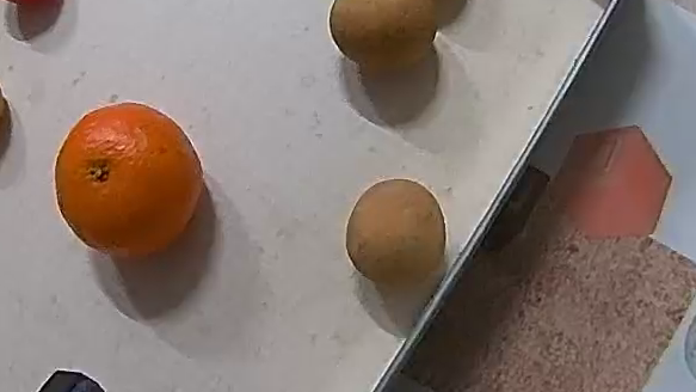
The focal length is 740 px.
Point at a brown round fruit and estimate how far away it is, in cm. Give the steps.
Pixel: (382, 19)
Opposite edges: (330, 22), (436, 22)
Size in pixels = 436 - 330 = 106 px
Physical size ≈ 2.7 cm
Distance from the camera = focal length × physical size / size in pixels = 740 × 2.7 / 106 = 18.8 cm
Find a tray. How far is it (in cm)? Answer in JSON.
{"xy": [242, 348], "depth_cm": 18.9}
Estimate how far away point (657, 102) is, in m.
0.197
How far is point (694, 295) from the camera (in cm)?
18.7
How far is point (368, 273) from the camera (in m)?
0.177
